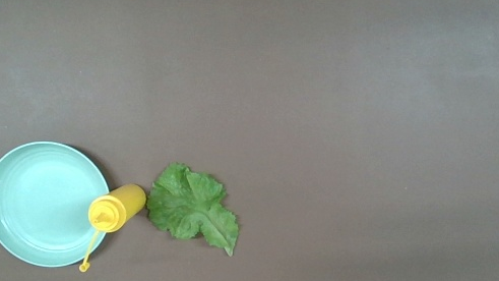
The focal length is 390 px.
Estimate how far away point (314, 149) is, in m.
0.620
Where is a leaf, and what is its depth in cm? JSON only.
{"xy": [183, 204], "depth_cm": 62.5}
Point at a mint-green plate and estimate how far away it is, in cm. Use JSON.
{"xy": [43, 185], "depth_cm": 62.4}
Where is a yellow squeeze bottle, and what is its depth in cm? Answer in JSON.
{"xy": [111, 211], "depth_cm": 48.2}
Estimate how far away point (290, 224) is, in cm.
63.8
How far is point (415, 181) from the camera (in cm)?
62.7
